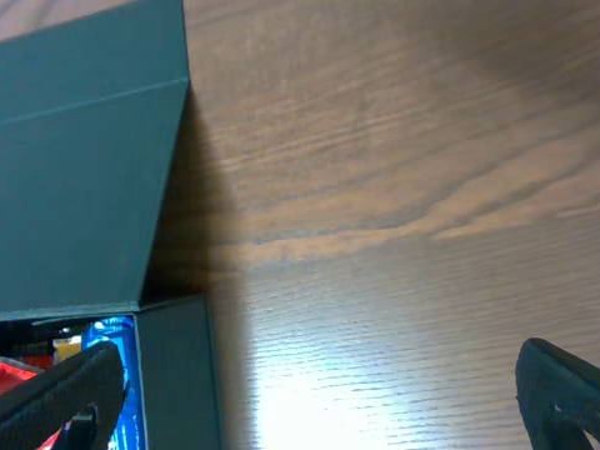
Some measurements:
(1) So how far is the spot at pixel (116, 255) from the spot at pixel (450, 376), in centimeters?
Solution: 23 cm
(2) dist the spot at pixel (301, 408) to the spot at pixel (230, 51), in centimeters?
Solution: 27 cm
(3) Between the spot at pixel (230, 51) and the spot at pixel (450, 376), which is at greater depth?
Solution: the spot at pixel (230, 51)
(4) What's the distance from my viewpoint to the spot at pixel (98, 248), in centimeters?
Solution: 26 cm
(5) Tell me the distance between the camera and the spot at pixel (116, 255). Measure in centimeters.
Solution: 25 cm
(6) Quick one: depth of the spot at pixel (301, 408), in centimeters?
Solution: 29 cm
